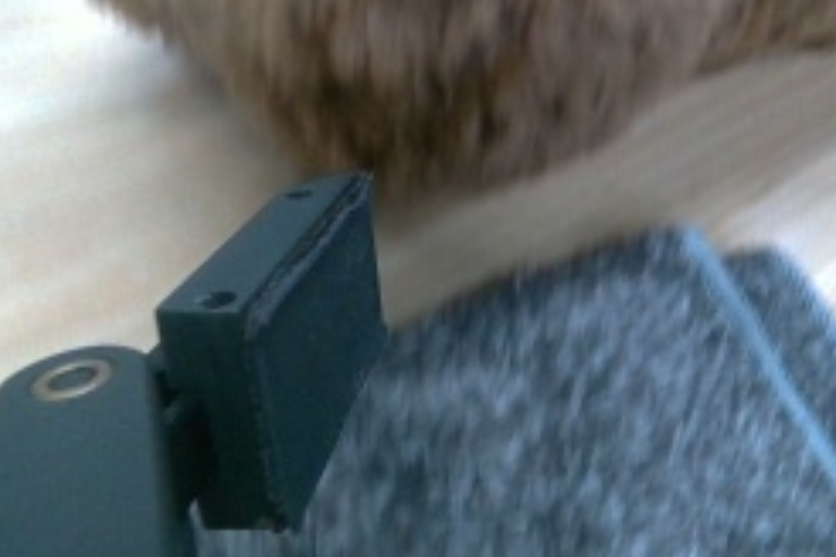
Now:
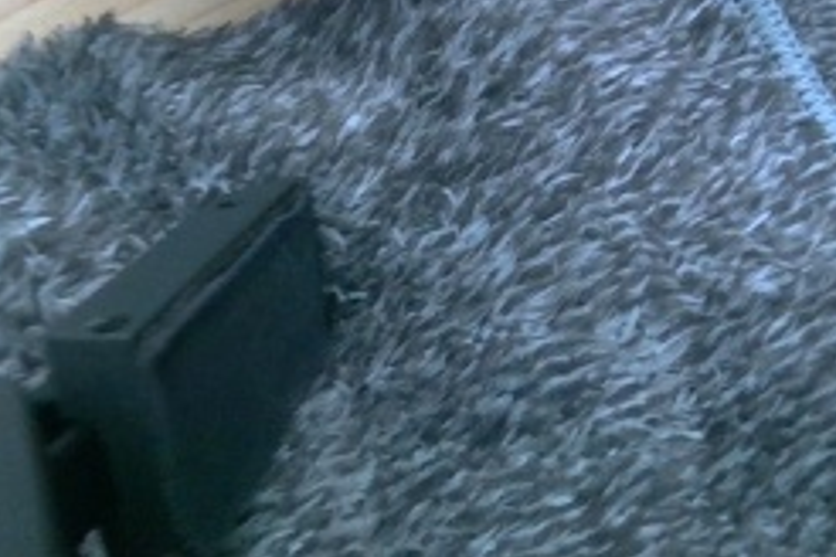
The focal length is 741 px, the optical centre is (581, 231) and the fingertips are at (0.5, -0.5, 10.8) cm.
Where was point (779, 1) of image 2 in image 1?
[757, 319]
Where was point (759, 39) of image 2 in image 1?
[747, 353]
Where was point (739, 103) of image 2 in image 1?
[738, 399]
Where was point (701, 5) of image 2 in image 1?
[711, 324]
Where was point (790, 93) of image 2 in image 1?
[768, 394]
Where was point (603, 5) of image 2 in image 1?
[647, 319]
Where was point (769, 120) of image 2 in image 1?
[758, 411]
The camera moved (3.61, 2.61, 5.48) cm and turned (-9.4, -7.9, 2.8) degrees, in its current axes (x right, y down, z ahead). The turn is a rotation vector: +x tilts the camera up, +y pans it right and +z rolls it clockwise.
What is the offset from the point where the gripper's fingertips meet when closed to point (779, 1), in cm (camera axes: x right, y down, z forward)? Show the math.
Match in image 1: (757, 319)
Lens distortion: small
Without the rotation = (757, 319) rotated by (9.4, 7.9, -2.8) degrees = (870, 186)
Shift in y = 186 - 1 = 185 px
Pixels from centre = 186 - 231 = -45 px
Depth = (focal length * move down - pixels from centre * move ahead) / shift = (741 * 2.61 - (-45) * 5.48) / 185 = (1934.01 - (-246.6)) / 185 = 2180.61 / 185 = 11.8 cm
Right of the camera = (x - centre x) * depth / focal length = (779 - 581) * 11.8 / 741 = 3.2 cm
Down from the camera = (y - centre y) * depth / focal length = (1 - 231) * 11.8 / 741 = -3.7 cm
From the fingertips = (right, down, depth) - fingertips = (3.2, -3.7, 11.8) - (0.5, -0.5, 10.8) = (2.7, -3.2, 1.0) cm
Between the fingers? no
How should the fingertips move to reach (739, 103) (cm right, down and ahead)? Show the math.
Match in image 1: (738, 399)
Lens distortion: small
Without the rotation = (738, 399) rotated by (9.4, 7.9, -2.8) degrees = (849, 268)
Shift in y = 268 - 103 = 165 px
Pixels from centre = 268 - 231 = 37 px
Depth = (focal length * move down - pixels from centre * move ahead) / shift = (741 * 2.61 - 37 * 5.48) / 165 = (1934.01 - 202.76) / 165 = 1731.25 / 165 = 10.5 cm
Right of the camera = (x - centre x) * depth / focal length = (739 - 581) * 10.5 / 741 = 2.2 cm
Down from the camera = (y - centre y) * depth / focal length = (103 - 231) * 10.5 / 741 = -1.8 cm
From the fingertips = (right, down, depth) - fingertips = (2.2, -1.8, 10.5) - (0.5, -0.5, 10.8) = (1.7, -1.3, -0.3) cm
Between the fingers? maybe
